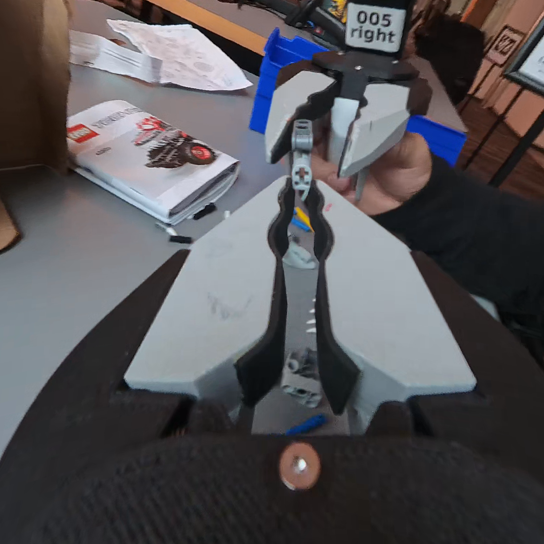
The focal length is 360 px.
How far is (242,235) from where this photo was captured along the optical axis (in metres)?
0.101

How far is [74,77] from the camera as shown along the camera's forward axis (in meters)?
0.403

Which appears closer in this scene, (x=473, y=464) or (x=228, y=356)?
(x=473, y=464)

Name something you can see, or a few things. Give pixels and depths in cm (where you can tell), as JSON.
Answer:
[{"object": "small blue pin", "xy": [306, 425]}, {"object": "grey lego beam", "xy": [301, 155], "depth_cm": 12.9}, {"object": "instruction booklet", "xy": [153, 155], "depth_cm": 30.1}]

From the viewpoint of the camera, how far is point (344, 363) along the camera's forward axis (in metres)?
0.072

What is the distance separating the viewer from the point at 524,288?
0.335 meters

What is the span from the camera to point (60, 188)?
0.274m

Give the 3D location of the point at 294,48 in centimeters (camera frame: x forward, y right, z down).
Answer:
(54.4, 3.8, -37.5)

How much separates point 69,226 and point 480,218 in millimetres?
340

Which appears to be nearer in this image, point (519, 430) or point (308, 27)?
point (519, 430)

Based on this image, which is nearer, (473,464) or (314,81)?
(473,464)

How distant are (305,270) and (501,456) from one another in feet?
0.800

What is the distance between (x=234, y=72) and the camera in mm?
531

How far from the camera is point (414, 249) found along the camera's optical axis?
0.354 m

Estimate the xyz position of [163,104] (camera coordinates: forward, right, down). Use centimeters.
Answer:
(42.7, -13.3, -21.0)

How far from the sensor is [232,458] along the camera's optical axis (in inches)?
2.21

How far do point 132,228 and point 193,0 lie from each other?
602 millimetres

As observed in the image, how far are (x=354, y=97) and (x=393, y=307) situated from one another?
0.615 ft
